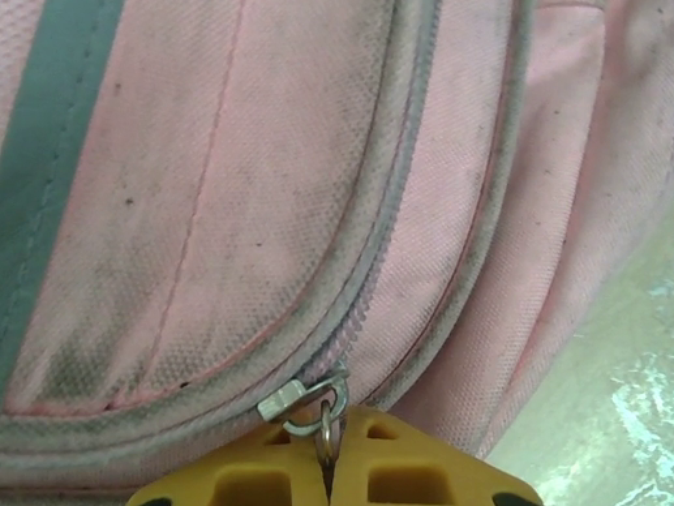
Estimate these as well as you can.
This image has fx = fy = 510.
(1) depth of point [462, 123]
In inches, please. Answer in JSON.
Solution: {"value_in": 4.1}
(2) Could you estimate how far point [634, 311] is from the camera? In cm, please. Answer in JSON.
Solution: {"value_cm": 18.9}
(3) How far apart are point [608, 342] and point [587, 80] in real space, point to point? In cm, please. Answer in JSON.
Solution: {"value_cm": 10.7}
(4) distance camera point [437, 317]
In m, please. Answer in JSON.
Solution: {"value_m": 0.107}
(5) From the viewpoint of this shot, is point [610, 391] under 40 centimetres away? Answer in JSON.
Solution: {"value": true}
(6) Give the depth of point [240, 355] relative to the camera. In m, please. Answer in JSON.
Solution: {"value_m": 0.078}
